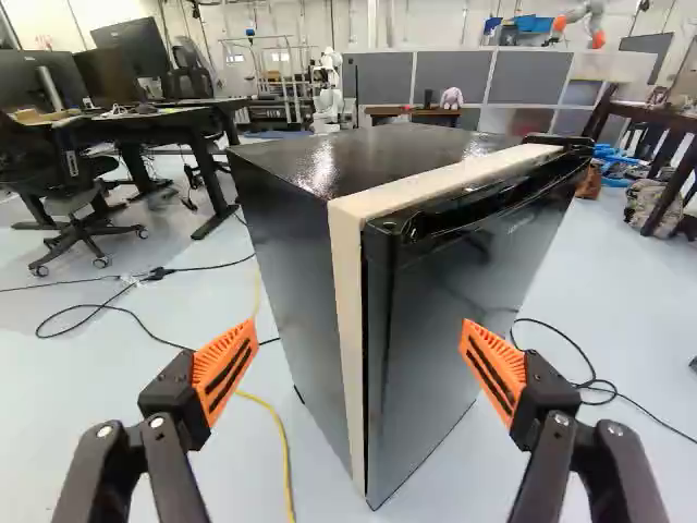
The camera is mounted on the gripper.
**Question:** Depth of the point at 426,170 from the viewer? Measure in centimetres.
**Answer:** 31.9 cm.

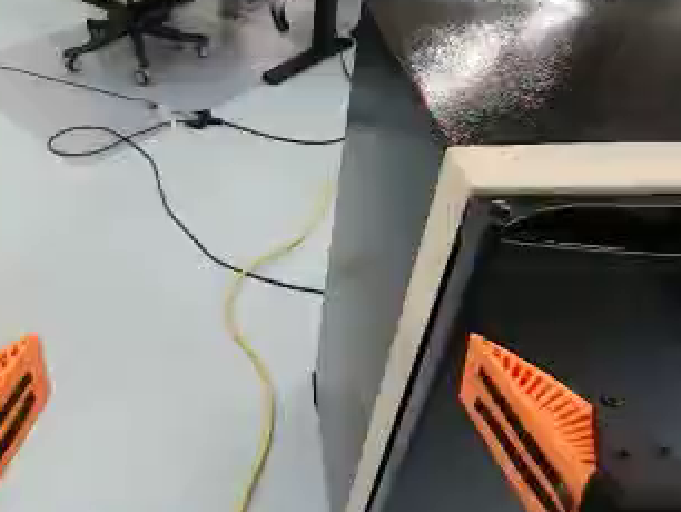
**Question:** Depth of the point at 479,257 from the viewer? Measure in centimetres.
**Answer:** 36.1 cm.

